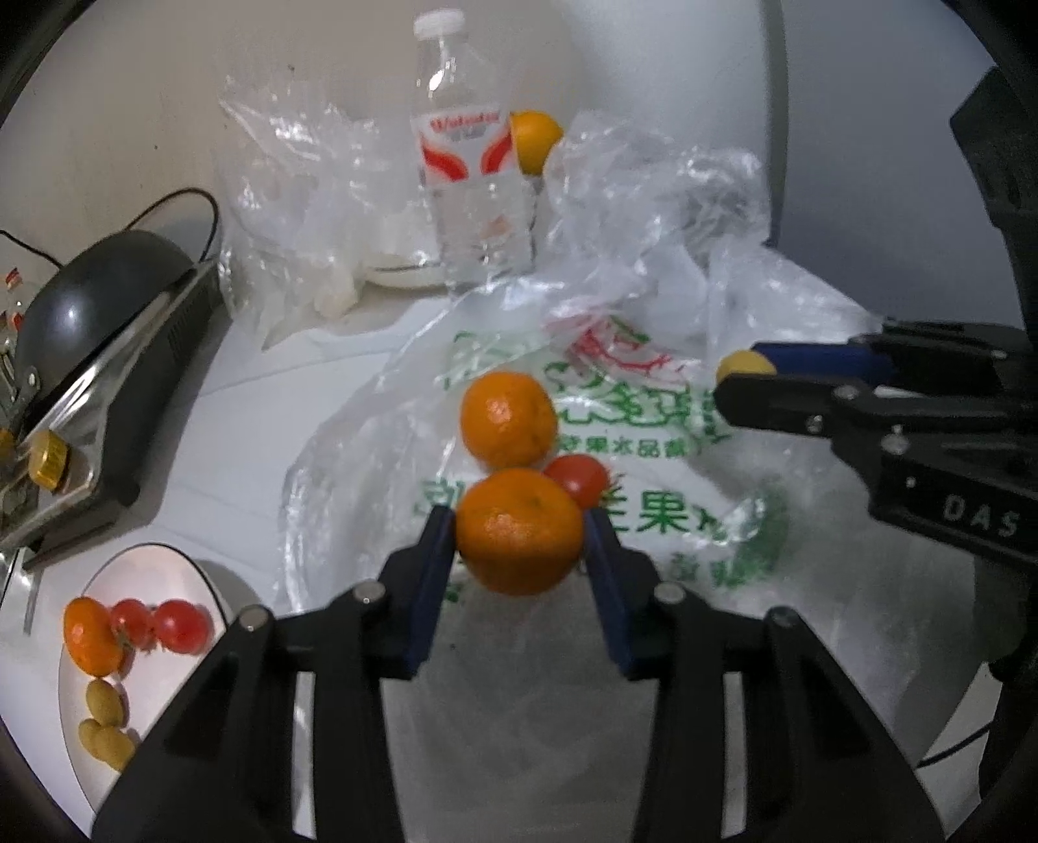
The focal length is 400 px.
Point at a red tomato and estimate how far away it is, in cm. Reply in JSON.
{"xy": [582, 475], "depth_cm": 15.2}
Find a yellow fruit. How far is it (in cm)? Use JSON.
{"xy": [535, 130], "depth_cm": 37.7}
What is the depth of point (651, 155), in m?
0.178
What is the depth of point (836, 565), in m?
0.119
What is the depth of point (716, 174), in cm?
16.9
